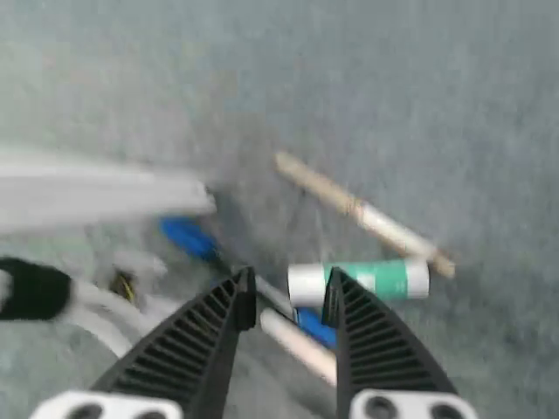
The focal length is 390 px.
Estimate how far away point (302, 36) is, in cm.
34.2
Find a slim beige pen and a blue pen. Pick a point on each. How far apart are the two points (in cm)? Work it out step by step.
Slim beige pen: pixel (358, 212), depth ≈ 26.6 cm
Blue pen: pixel (188, 236), depth ≈ 27.0 cm
Gap in the image plane ≈ 11.7 cm
Depth gap = 27.0 − 26.6 = 0.4 cm
Total distance = √(gap in the image plane² + depth gap²) = √(11.7² + 0.4²) = 11.7 cm
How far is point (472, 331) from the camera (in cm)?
22.8
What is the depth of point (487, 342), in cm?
22.4
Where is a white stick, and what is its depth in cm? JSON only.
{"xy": [297, 345], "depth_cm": 23.5}
